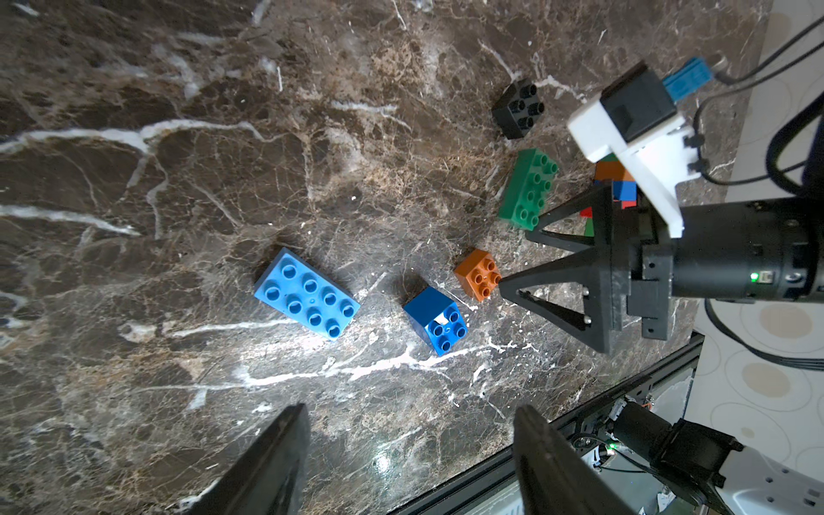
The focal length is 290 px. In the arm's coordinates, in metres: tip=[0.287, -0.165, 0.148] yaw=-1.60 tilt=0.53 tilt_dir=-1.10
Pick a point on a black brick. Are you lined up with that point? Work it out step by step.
Black brick: at (517, 110)
Spot straight below the gripper: (330, 301)
Error right in the picture ≈ 0.158 m
Error up in the picture ≈ 0.128 m
Picture right, in the arm's axes = (cos(yaw), sin(yaw)) = (cos(-1.60), sin(-1.60)) = (-0.029, -1.000)
Picture up, in the arm's axes = (-sin(yaw), cos(yaw)) = (1.000, -0.029)
Move = error right × picture right + error up × picture up = 0.158 × (-0.029, -1.000) + 0.128 × (1.000, -0.029) = (0.123, -0.162) m
Target = tip + move = (0.287, -0.165) + (0.123, -0.162) = (0.410, -0.327) m
Length of the move = √(0.123² + (-0.162)²) = 0.203 m
Lined up (within 0.02 m)? 0.203 ≥ 0.02, so no
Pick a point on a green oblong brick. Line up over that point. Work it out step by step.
Green oblong brick: at (528, 189)
Spot straight below the gripper: (330, 301)
Error right in the picture ≈ 0.185 m
Error up in the picture ≈ 0.068 m
Picture right, in the arm's axes = (cos(yaw), sin(yaw)) = (cos(-1.60), sin(-1.60)) = (-0.029, -1.000)
Picture up, in the arm's axes = (-sin(yaw), cos(yaw)) = (1.000, -0.029)
Move = error right × picture right + error up × picture up = 0.185 × (-0.029, -1.000) + 0.068 × (1.000, -0.029) = (0.063, -0.187) m
Target = tip + move = (0.287, -0.165) + (0.063, -0.187) = (0.350, -0.352) m
Length of the move = √(0.063² + (-0.187)²) = 0.197 m
Lined up to begin with (within 0.02 m)? 0.197 ≥ 0.02, so no
